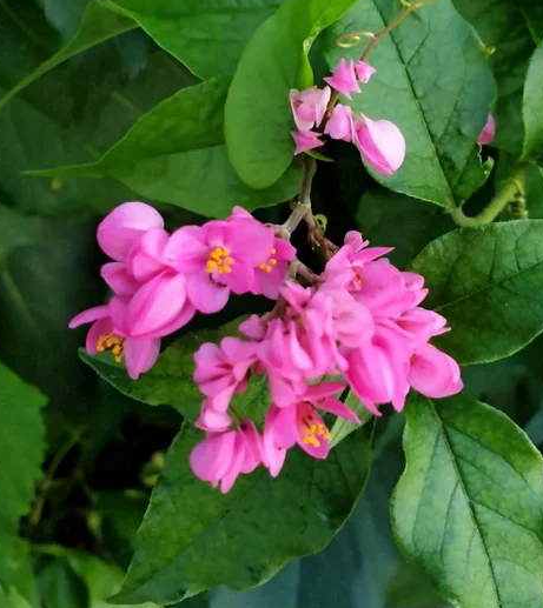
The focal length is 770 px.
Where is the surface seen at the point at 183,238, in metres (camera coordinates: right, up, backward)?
(-0.03, 0.02, -0.24)

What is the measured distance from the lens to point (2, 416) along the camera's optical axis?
0.39m

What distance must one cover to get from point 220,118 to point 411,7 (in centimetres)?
7

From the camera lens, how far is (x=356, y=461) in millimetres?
320

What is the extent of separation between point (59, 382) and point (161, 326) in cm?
26

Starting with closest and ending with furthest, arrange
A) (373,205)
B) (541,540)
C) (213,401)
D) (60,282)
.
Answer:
(213,401) < (541,540) < (373,205) < (60,282)

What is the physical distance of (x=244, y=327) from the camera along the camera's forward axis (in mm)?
232

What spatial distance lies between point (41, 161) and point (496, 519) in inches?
10.4

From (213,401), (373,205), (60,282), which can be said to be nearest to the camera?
(213,401)

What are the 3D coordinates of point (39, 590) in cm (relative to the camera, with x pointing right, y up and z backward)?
(-16, -20, -53)

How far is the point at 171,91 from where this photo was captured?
0.38 m

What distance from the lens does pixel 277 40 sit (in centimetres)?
24

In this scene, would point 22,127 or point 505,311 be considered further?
point 22,127

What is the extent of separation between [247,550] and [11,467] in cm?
16

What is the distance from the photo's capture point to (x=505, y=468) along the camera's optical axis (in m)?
0.29

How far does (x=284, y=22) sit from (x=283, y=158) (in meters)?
0.04

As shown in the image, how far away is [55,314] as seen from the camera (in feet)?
1.56

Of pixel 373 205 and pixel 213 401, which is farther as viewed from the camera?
pixel 373 205

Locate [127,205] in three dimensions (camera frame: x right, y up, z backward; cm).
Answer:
(-4, 3, -24)

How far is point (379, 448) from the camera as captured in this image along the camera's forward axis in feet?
1.48

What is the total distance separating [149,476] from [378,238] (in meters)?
0.29

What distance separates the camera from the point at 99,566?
20.8 inches

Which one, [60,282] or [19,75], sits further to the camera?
[60,282]
